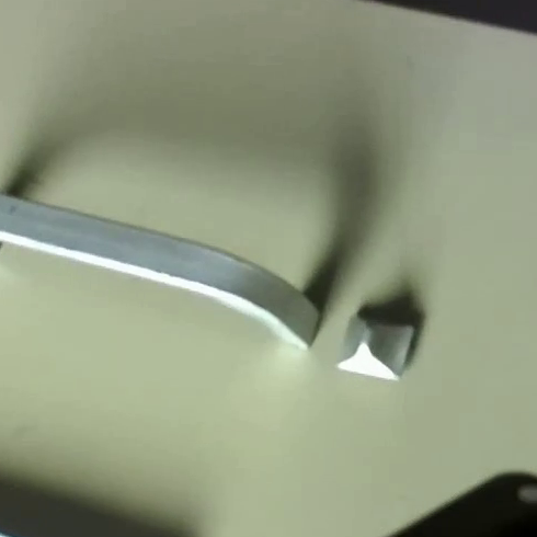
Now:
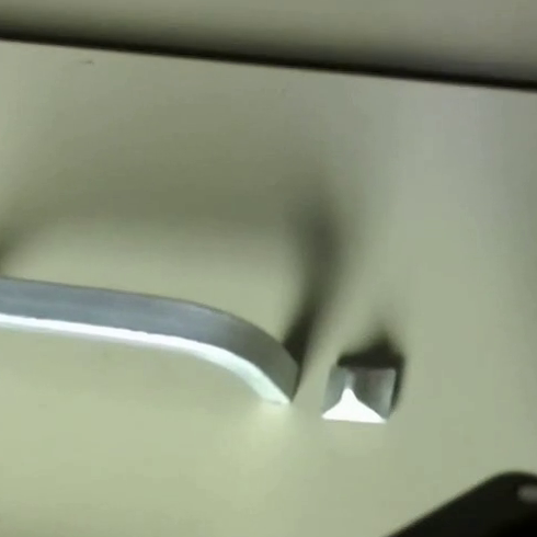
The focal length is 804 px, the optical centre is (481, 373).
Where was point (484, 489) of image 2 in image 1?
on the gripper
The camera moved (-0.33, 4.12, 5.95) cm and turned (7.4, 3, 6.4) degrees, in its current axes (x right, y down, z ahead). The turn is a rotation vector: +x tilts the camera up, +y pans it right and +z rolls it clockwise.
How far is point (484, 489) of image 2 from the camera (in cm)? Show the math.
Match in image 1: it moves with the camera, so can't triangulate
Depth ≈ 12.2 cm
